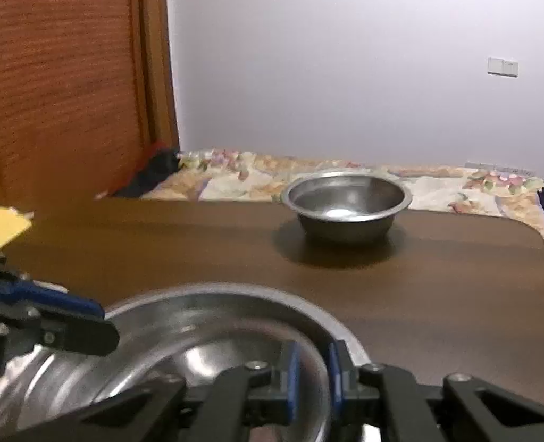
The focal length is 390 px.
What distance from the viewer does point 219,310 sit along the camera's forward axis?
18.8 cm

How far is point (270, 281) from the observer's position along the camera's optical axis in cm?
32.3

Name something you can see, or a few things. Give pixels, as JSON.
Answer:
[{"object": "small bowl", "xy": [346, 209]}]

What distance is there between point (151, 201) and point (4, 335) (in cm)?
41.9

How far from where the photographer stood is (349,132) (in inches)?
80.94

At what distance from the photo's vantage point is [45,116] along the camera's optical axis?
95.2 centimetres

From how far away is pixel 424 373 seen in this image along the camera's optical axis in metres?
0.210

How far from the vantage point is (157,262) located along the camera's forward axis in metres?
0.370

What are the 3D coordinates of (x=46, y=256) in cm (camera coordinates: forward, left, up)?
(41.0, 26.7, -3.5)

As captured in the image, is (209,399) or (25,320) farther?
(25,320)

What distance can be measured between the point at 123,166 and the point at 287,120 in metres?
1.093

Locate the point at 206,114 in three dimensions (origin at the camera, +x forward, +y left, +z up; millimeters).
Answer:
(2303, 400, 643)

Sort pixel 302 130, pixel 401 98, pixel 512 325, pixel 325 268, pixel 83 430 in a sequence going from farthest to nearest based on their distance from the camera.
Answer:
1. pixel 302 130
2. pixel 401 98
3. pixel 325 268
4. pixel 512 325
5. pixel 83 430

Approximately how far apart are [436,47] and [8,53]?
5.927 feet

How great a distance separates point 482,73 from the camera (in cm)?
168.2

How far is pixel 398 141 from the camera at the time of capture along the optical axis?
6.497 feet

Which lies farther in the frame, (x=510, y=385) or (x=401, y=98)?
(x=401, y=98)

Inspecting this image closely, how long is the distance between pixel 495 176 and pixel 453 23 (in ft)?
3.143
